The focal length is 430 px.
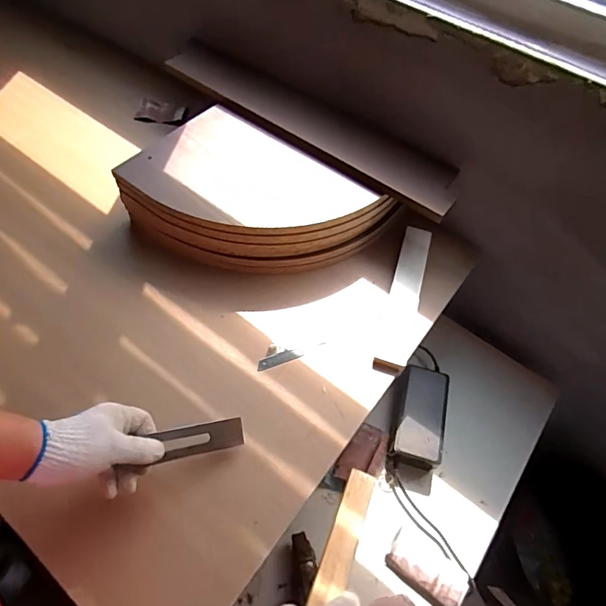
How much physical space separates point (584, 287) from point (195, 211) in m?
0.666

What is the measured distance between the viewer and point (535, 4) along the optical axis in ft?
1.769

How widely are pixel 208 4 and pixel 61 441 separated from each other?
0.880 meters

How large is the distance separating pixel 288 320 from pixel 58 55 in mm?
1139

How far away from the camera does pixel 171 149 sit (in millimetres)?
733

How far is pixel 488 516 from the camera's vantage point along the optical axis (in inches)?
29.74

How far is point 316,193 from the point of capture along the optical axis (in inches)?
27.74

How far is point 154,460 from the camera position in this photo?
0.500 metres

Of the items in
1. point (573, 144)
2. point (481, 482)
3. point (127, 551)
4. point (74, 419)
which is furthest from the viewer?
point (481, 482)

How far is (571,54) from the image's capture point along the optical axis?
1.853ft

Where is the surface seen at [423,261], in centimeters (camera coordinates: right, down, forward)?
(20.7, -7.2, 74.4)

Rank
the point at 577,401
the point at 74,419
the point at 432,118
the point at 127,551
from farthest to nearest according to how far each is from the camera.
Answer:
the point at 577,401 > the point at 432,118 > the point at 127,551 > the point at 74,419

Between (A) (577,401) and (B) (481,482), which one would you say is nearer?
(B) (481,482)

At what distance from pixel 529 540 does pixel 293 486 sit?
2.729 ft

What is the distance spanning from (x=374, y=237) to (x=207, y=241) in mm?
297

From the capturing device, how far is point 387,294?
2.402 ft

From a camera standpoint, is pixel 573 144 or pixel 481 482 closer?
pixel 573 144

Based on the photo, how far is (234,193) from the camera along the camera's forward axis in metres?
0.724

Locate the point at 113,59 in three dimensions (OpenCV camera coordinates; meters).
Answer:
(-0.522, -0.670, 1.167)

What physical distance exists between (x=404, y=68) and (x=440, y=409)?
0.581 metres

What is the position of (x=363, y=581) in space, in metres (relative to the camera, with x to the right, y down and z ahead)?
(0.095, 0.440, 0.685)

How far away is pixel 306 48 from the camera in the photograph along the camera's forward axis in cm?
77.9

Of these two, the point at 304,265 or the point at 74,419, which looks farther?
the point at 304,265
